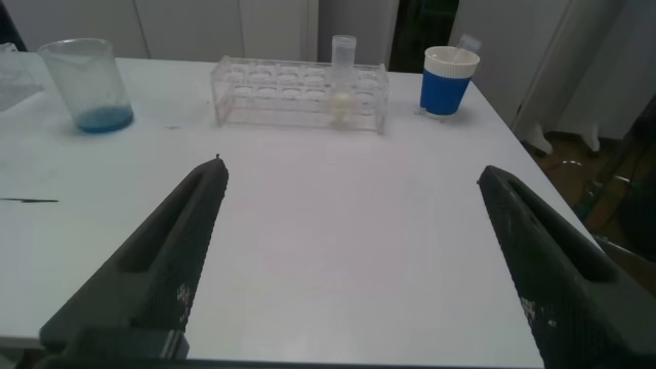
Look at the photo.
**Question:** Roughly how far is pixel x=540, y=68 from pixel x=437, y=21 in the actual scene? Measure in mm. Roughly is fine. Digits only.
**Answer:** 1112

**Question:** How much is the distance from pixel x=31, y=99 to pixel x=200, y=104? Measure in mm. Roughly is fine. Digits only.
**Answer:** 259

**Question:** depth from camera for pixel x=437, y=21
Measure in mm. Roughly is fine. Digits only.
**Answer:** 2287

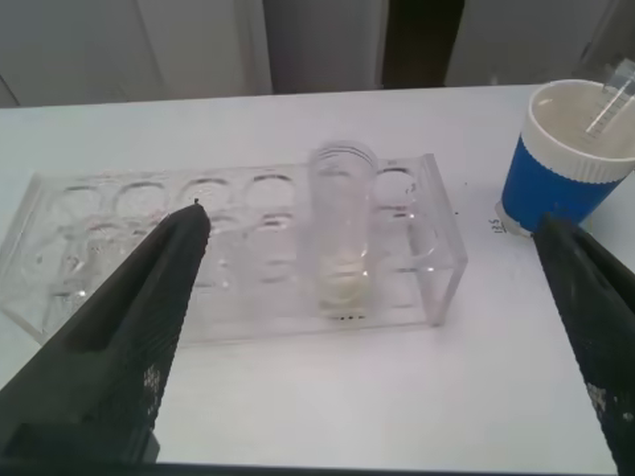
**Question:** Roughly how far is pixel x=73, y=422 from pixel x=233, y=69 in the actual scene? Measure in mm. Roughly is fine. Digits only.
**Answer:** 914

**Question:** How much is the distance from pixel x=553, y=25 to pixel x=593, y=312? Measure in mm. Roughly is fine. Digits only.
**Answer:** 1434

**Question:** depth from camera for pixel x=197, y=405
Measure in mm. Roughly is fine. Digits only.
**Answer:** 239

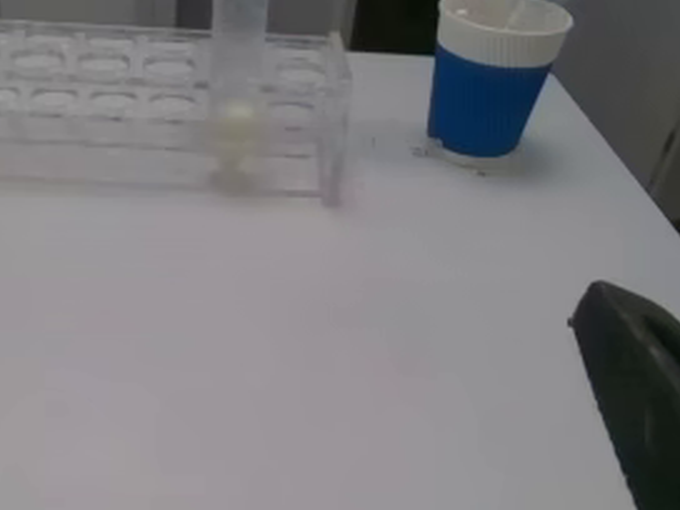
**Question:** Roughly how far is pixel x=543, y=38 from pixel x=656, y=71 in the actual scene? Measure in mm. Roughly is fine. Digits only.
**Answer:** 1241

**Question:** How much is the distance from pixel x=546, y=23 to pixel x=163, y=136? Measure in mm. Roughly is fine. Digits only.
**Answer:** 239

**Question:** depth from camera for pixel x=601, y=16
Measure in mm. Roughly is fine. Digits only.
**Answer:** 1590

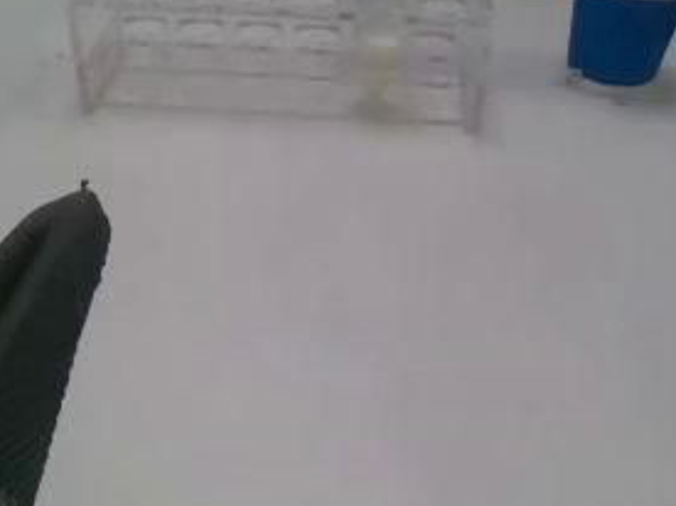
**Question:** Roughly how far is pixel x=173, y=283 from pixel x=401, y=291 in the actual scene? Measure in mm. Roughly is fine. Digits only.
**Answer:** 104

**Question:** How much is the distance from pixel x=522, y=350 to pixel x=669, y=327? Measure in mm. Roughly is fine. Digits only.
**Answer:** 70

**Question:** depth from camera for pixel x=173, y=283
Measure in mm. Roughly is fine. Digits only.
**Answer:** 362

